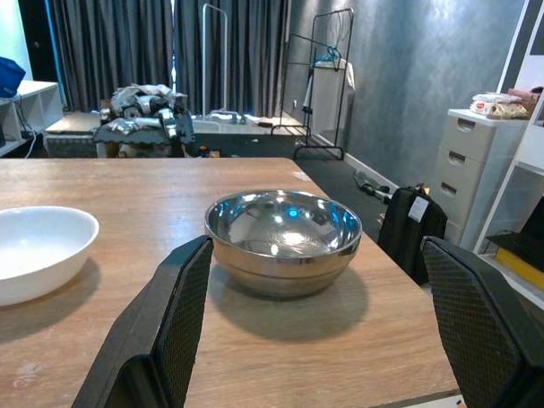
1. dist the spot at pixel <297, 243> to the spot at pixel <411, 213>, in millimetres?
approx 1224 mm
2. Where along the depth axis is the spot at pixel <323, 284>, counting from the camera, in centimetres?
I'd estimate 36.2 cm.
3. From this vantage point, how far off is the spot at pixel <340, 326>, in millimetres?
Around 322 mm.
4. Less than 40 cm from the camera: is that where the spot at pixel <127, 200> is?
no
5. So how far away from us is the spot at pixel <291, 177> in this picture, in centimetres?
About 76.3 cm from the camera.
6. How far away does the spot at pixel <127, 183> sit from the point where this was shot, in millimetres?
Maybe 655 mm.
